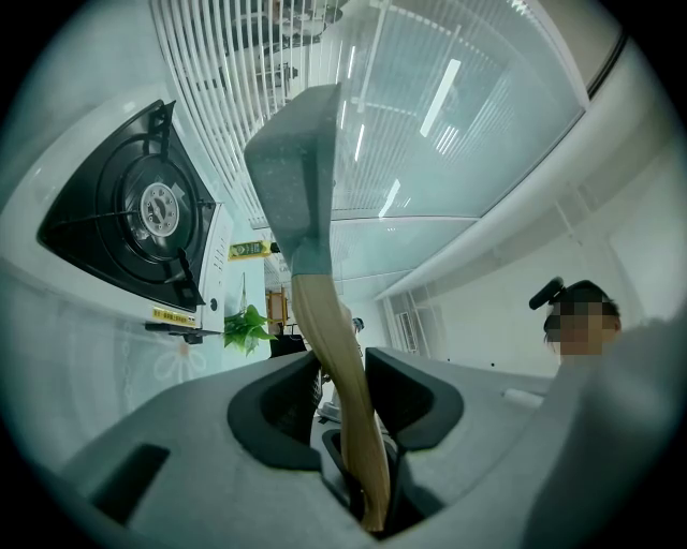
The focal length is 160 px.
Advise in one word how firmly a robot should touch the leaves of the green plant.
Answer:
Gently
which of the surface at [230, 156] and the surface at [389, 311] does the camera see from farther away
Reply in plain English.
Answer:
The surface at [389, 311], by depth.
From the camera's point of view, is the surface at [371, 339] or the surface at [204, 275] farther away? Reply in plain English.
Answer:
The surface at [371, 339] is farther.
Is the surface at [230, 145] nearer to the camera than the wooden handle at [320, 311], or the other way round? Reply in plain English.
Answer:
The wooden handle at [320, 311] is in front.
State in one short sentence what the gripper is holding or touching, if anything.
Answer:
The gripper is holding a spatula by its wooden handle.
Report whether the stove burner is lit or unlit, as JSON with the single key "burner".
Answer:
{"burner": "unlit"}
